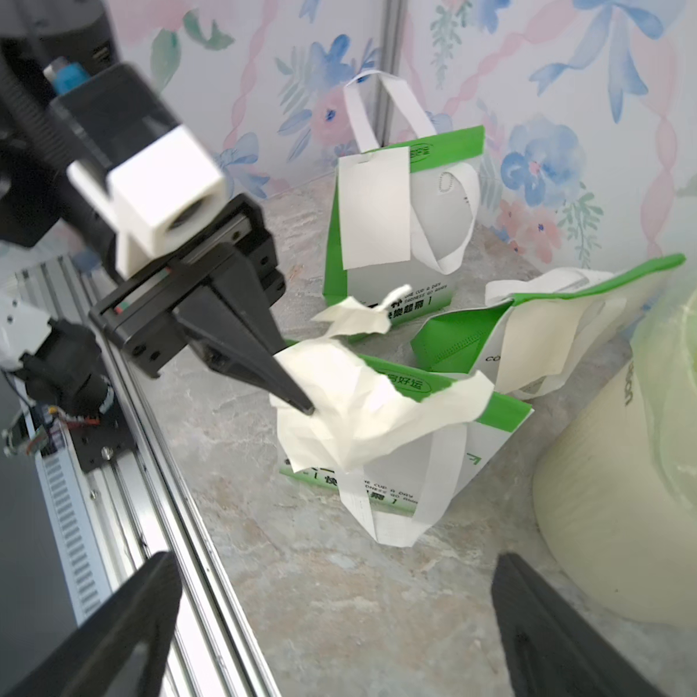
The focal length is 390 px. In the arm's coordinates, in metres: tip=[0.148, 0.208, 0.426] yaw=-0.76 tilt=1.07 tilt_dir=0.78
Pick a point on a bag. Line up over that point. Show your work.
Bag: pixel (406, 190)
Spot straight below the gripper: (327, 623)
Gap right in the picture ≈ 0.080 m
Gap up in the picture ≈ 0.405 m
Picture right, in the arm's axes = (cos(yaw), sin(yaw)) = (cos(-0.76), sin(-0.76)) = (0.725, -0.689)
Picture up, in the arm's axes = (-sin(yaw), cos(yaw)) = (0.689, 0.725)
Move = gap right × picture right + gap up × picture up = 0.080 × (0.725, -0.689) + 0.405 × (0.689, 0.725) = (0.337, 0.239) m
Goal = tip + move = (0.148, 0.208) + (0.337, 0.239) = (0.485, 0.447) m
Distance to move = √(0.337² + 0.239²) = 0.413 m
Lined up already (within 0.02 m)? 0.413 ≥ 0.02, so no
